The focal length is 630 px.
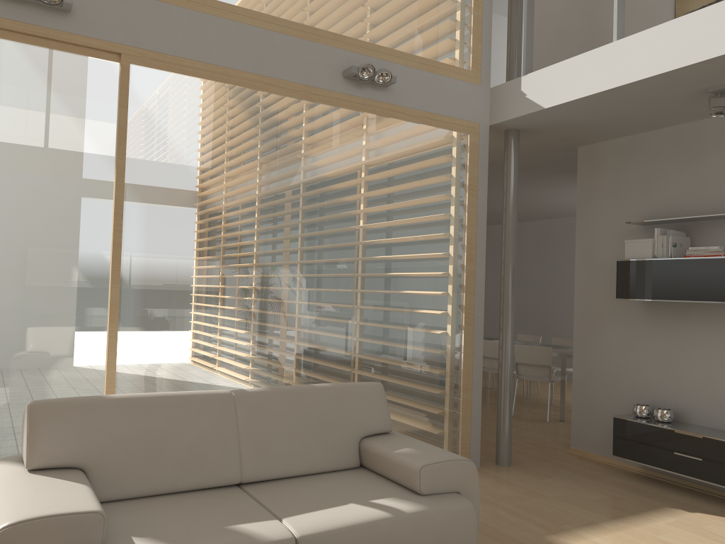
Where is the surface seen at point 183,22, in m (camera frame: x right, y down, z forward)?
(-1.07, -1.49, 3.74)

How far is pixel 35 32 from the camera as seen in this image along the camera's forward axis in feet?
10.9

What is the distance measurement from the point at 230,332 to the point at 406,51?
2395mm

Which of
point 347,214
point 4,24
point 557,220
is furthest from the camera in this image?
point 557,220

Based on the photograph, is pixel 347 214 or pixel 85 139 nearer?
pixel 85 139

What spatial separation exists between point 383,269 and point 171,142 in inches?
65.4

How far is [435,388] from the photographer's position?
185 inches

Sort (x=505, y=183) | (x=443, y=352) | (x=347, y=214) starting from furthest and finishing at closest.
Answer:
(x=505, y=183) → (x=443, y=352) → (x=347, y=214)

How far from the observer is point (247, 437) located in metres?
2.98

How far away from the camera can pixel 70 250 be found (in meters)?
3.43

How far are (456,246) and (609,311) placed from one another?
59.4 inches

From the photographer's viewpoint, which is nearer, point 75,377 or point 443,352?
point 75,377

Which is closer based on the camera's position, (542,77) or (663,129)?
(542,77)

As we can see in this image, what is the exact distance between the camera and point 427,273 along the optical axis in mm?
4663

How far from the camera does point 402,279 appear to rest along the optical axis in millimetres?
4545

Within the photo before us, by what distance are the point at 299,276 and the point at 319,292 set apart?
181mm

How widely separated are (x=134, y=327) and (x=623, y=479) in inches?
145

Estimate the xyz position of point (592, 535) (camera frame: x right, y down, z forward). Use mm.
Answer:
(1310, 1504, 3580)

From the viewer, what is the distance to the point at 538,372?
6.96 m

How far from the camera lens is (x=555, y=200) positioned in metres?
8.67

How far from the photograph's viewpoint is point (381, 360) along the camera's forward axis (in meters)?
4.45

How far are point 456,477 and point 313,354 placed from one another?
1.49 meters

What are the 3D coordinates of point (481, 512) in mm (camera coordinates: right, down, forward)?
(738, 1495, 3905)
